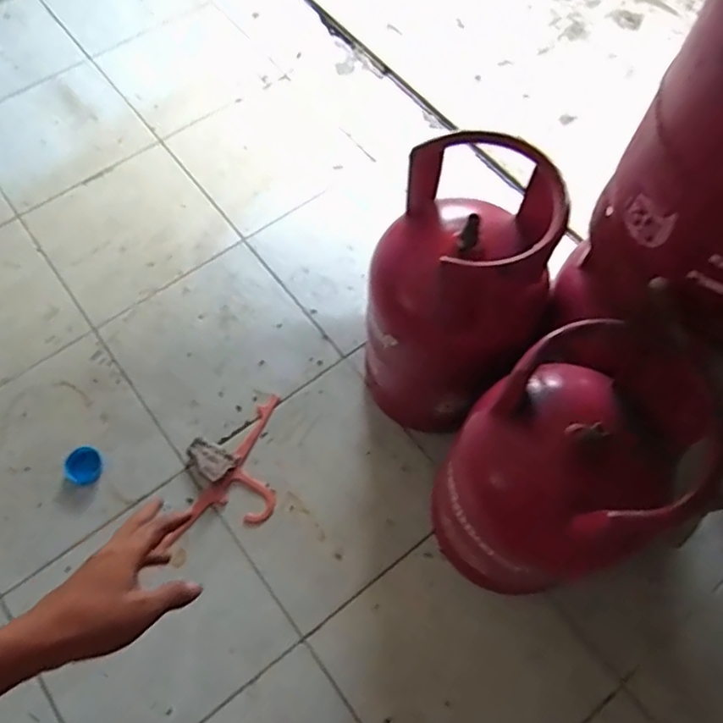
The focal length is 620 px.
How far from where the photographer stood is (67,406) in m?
1.349

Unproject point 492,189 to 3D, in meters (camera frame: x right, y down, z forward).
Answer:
(0.336, -0.443, 1.598)

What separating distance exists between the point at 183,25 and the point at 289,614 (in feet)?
5.698

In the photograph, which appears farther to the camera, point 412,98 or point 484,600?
point 412,98

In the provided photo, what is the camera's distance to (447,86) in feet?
5.889

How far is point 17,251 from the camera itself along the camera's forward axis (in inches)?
59.99

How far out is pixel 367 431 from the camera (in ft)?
4.240

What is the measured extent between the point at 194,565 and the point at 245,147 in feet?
3.461

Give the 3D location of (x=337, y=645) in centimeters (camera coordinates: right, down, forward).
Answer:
(-4.4, 52.1, 113.9)

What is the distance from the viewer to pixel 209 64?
180.7 cm

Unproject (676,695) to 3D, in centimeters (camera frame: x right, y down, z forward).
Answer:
(54.9, 58.3, 108.5)

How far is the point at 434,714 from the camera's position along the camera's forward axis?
1.101m

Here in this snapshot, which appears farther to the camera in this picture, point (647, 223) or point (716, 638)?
point (716, 638)

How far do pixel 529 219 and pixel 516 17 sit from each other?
1.340 metres

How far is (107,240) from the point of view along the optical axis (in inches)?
60.99

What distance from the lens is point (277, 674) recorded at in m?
1.121

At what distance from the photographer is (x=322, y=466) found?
1.277 m

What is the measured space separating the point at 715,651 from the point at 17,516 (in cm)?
136.2

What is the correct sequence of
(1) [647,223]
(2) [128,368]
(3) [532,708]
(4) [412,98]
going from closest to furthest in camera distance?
(1) [647,223] < (3) [532,708] < (2) [128,368] < (4) [412,98]

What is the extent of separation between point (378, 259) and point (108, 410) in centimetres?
71.4

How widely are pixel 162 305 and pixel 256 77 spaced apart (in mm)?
758

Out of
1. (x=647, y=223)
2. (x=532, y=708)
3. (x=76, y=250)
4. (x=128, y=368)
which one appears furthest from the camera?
(x=76, y=250)

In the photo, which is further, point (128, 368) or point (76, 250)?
point (76, 250)
